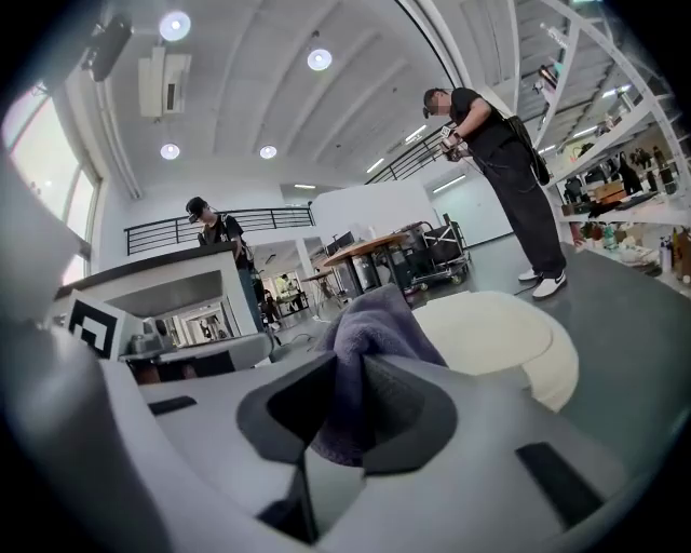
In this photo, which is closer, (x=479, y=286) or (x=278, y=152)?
(x=479, y=286)

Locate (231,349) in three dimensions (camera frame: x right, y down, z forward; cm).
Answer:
(-9.3, 6.4, 10.8)

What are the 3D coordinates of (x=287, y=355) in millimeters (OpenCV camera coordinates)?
(-554, 806, 1386)

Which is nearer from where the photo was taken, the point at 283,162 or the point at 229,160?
the point at 229,160

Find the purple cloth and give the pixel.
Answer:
[373, 324]

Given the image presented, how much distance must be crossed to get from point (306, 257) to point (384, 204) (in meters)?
3.165

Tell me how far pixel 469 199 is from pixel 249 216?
698.9cm

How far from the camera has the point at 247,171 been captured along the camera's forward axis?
4.839m

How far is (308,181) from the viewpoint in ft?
20.754

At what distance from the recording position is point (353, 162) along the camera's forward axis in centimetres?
693.3

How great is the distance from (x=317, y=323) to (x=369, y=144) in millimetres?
7338

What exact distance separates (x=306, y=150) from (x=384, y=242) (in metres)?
6.467

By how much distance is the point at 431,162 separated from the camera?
389.1 cm

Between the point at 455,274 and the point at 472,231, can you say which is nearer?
the point at 455,274

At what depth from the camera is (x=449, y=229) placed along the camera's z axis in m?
2.225

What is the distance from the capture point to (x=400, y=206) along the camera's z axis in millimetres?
3479

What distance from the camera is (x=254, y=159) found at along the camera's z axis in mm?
4954

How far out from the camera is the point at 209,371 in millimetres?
89
